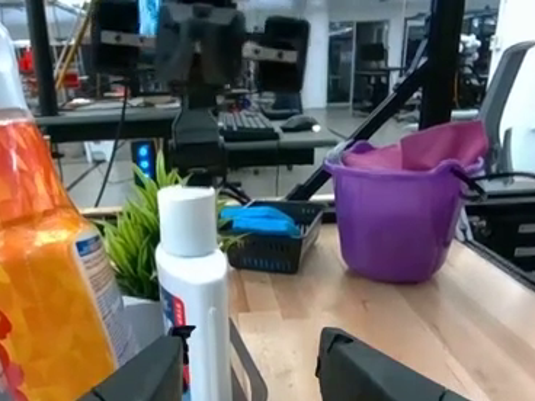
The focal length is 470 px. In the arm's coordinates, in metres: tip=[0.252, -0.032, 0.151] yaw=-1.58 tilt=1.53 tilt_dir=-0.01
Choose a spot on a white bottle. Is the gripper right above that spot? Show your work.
White bottle: at (194, 314)
Spot straight below the gripper: below the picture
Error right in the picture: about -0.020 m
Error up in the picture: about 0.092 m
Picture right, in the arm's axes = (cos(yaw), sin(yaw)) = (cos(-1.58), sin(-1.58)) = (-0.009, -1.000)
Picture up, in the arm's axes = (-sin(yaw), cos(yaw)) = (1.000, -0.009)
Move = error right * picture right + error up * picture up = -0.020 * (-0.009, -1.000) + 0.092 * (1.000, -0.009) = (0.092, 0.019) m
New position = tip + move = (0.252, -0.032) + (0.092, 0.019) = (0.344, -0.013) m
Distance to move = sqrt(0.092^2 + 0.019^2) = 0.094 m
Lined up (within 0.02 m)? 0.094 >= 0.02, so no
